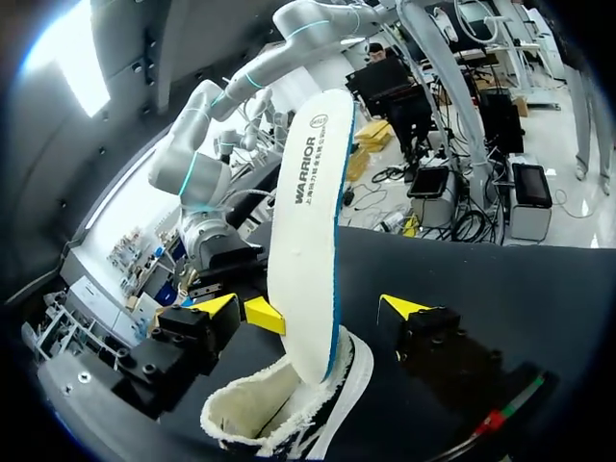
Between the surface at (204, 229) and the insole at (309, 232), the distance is 8.8 inches.
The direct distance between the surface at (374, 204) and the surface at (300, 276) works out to 66.8 inches.
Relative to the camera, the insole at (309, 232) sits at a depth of 5.2 inches.
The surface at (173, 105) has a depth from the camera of 125.2 inches.
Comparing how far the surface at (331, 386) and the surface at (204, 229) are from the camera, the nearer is the surface at (331, 386).
